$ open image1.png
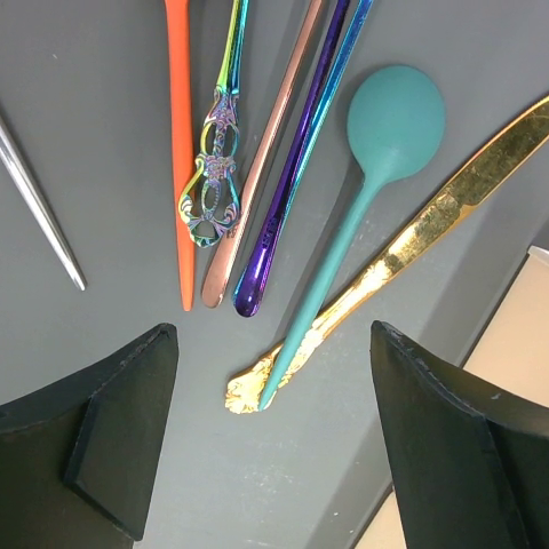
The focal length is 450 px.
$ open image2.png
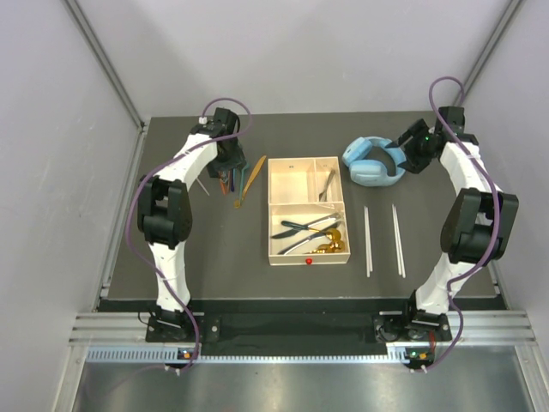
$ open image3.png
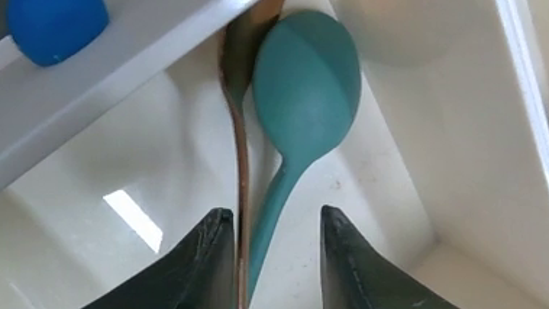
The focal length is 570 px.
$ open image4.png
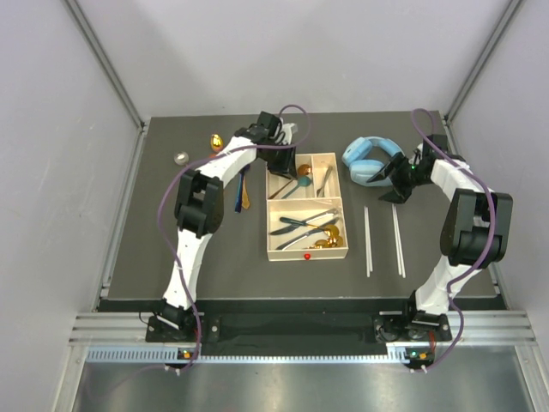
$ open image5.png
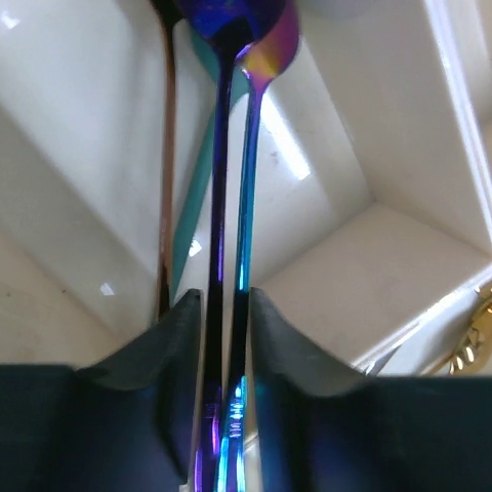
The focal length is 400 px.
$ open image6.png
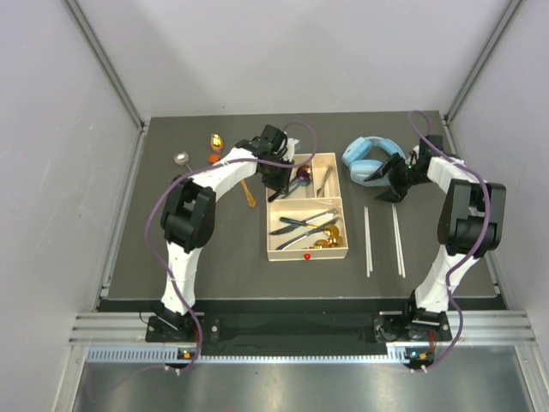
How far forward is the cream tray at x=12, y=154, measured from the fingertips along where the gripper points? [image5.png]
roughly 3.6 cm
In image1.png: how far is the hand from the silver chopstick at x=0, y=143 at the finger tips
roughly 13.5 cm
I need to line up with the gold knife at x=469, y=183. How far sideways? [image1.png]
8.8 cm right
